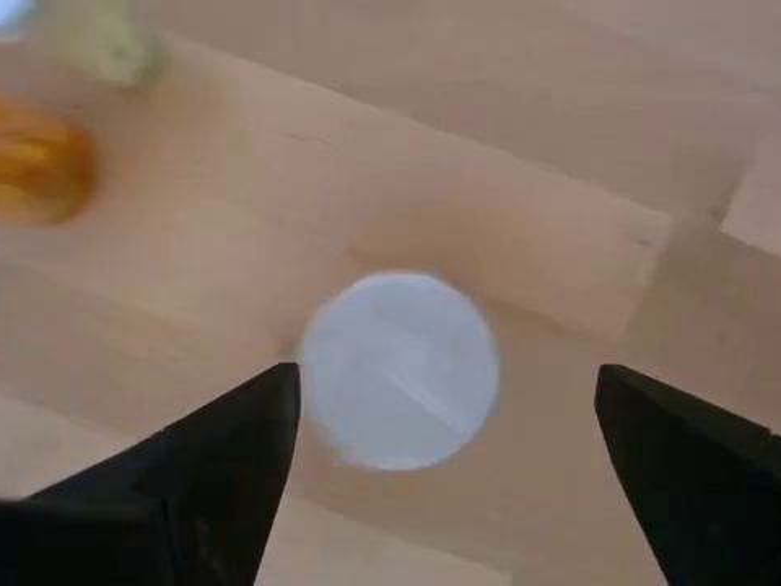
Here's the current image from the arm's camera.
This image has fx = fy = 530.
Distance from the fingertips to the white cap at column 399, row 352: 0.6 in.
